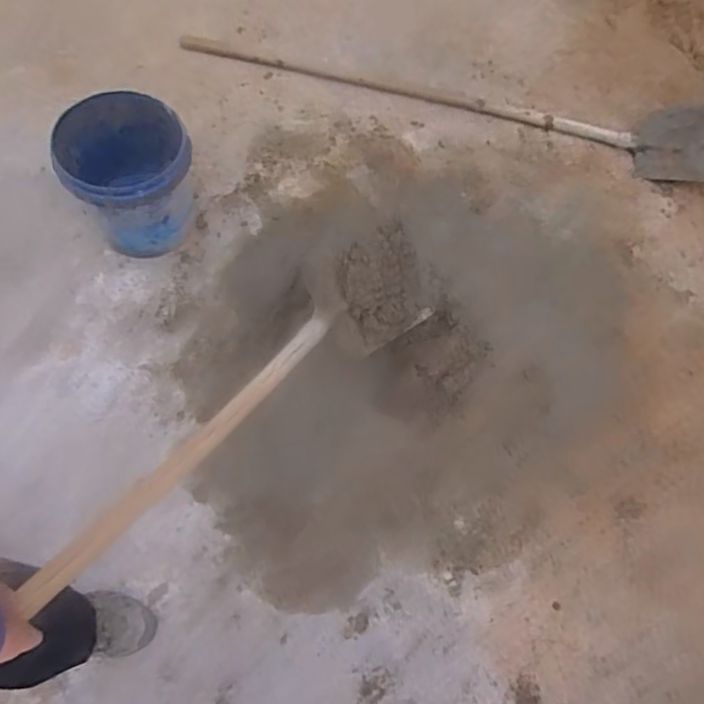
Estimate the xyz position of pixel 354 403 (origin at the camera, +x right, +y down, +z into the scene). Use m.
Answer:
(0.006, 0.105, 1.230)

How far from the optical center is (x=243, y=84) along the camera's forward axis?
62.96 inches

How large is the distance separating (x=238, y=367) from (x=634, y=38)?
1.549m

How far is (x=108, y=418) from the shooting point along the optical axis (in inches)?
47.25

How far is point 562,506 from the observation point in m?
1.223

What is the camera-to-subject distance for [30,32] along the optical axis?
1599 mm

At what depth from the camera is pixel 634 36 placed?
1804mm

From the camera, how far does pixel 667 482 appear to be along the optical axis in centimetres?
126.6

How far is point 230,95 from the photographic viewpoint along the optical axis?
1577mm

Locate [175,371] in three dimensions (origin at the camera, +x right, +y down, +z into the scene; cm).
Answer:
(-37.3, 4.0, 126.6)

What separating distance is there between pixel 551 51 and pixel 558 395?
1.091 metres

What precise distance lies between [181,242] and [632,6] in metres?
1.557

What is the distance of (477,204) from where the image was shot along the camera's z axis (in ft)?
4.974

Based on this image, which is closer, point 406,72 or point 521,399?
point 521,399

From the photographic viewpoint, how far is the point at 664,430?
1311mm

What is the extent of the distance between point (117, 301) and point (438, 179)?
0.837 m

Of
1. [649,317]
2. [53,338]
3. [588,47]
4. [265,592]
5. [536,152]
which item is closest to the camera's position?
[265,592]

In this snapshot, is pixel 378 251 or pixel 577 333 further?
pixel 577 333

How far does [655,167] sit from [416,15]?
2.651 feet

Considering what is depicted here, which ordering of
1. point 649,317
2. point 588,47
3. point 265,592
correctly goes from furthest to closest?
point 588,47
point 649,317
point 265,592

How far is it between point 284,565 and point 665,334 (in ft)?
3.325

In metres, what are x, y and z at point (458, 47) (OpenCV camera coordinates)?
(0.307, -0.877, 1.733)

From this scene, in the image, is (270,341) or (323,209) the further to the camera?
(323,209)
